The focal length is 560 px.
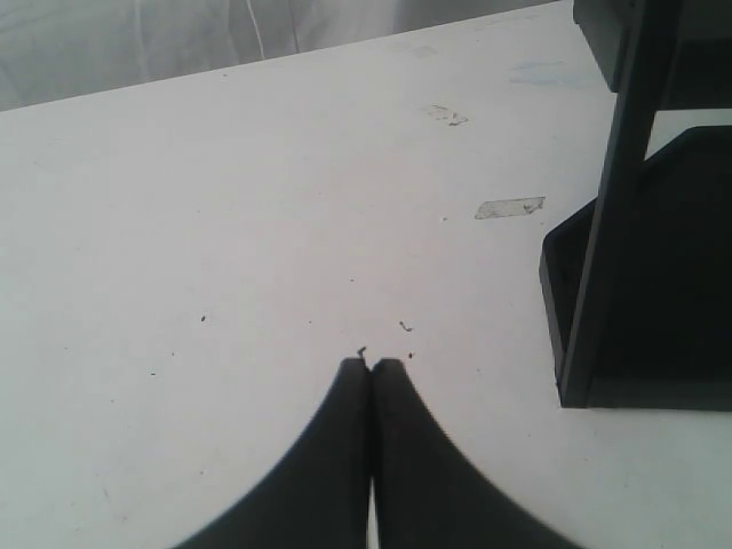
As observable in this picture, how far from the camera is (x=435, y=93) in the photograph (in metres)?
0.626

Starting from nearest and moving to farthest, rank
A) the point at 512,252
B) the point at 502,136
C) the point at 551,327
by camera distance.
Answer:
the point at 551,327, the point at 512,252, the point at 502,136

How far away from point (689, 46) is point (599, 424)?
178 millimetres

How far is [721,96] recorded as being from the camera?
0.227 m

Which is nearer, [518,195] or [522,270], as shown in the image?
[522,270]

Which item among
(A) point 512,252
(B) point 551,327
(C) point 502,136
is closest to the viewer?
(B) point 551,327

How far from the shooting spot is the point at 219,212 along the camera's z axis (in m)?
0.481

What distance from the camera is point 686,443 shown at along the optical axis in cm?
27.2

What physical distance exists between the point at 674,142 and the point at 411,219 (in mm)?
224

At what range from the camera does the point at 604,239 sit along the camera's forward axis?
0.820 feet

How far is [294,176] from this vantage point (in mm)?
516

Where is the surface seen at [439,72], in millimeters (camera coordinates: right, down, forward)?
(90, -209, 667)

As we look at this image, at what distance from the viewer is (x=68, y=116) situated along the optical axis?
2.227 ft

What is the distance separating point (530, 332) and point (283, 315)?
0.155m

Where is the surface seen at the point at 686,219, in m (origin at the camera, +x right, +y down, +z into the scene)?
(0.222, -0.021, 0.390)

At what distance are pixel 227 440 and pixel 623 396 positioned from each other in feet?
0.666

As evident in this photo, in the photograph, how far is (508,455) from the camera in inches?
10.72

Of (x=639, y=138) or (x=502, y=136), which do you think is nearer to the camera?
(x=639, y=138)

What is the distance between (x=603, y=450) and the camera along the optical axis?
0.891 feet

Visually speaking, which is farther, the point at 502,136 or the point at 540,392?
the point at 502,136

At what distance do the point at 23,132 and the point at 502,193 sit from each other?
0.549 metres

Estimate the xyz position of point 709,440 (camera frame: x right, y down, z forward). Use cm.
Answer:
(16.5, 9.1, 27.1)

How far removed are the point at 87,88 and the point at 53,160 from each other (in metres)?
0.223
